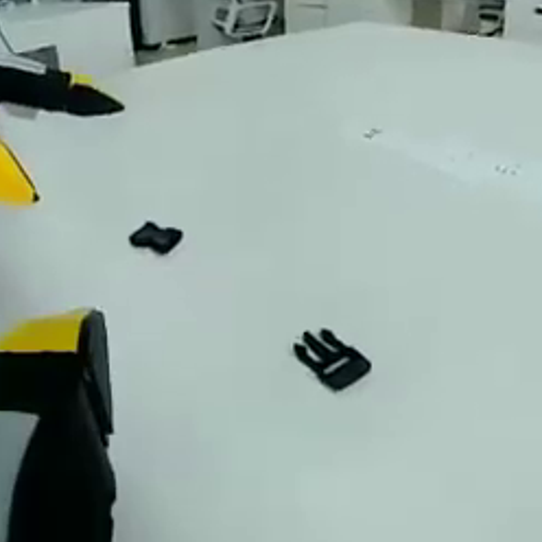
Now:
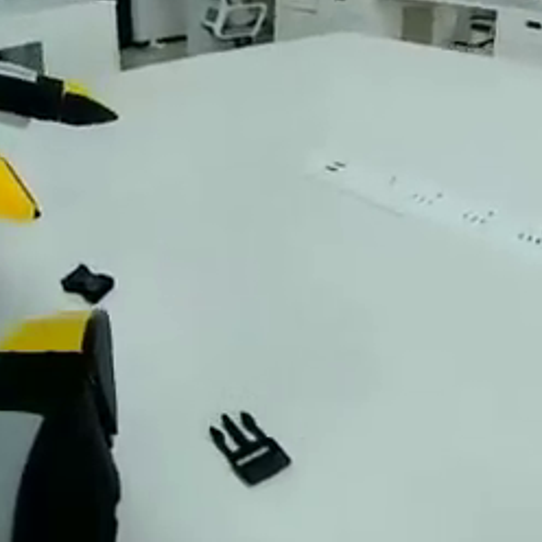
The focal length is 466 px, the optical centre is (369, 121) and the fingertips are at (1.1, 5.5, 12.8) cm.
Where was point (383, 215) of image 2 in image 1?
[417, 173]
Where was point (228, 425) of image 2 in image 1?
[310, 340]
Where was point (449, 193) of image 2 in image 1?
[480, 151]
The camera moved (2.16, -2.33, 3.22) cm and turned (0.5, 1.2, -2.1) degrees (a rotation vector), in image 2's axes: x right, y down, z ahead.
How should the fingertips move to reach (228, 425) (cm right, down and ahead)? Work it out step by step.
Same point in image 1: (310, 340)
Lens distortion: too large to triangulate
Depth by eye ≈ 14.8 cm
Right of the camera ≈ -5.5 cm
Down from the camera ≈ 11.9 cm
From the fingertips = (right, down, depth) − fingertips = (-5.5, 11.9, 14.8) − (1.1, 5.5, 12.8) = (-6.6, 6.4, 2.0) cm
Would the fingertips close on that exact spot? no
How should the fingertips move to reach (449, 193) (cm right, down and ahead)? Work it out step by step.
Same point in image 1: (480, 151)
Lens distortion: small
With the camera's turn undone = (480, 151) rotated by (-0.5, -1.2, 2.1) degrees = (469, 159)
Disparity in y = 159 − 193 = -34 px
Pixels from centre = 159 − 121 = 38 px
Depth = (focal length × move down − pixels from centre × move ahead) / disparity = (466 × (-2.33) − 38 × 3.22) / (-34) = (-1085.78 − 122.36) / (-34) = -1208.14 / (-34) = 35.5 cm
Right of the camera = (x − centre x) × depth / focal length = (449 − 369) × 35.5 / 466 = 6.1 cm
Down from the camera = (y − centre y) × depth / focal length = (193 − 121) × 35.5 / 466 = 5.5 cm
From the fingertips = (right, down, depth) − fingertips = (6.1, 5.5, 35.5) − (1.1, 5.5, 12.8) = (5.0, 0.0, 22.7) cm
Would the fingertips close on that exact spot? no
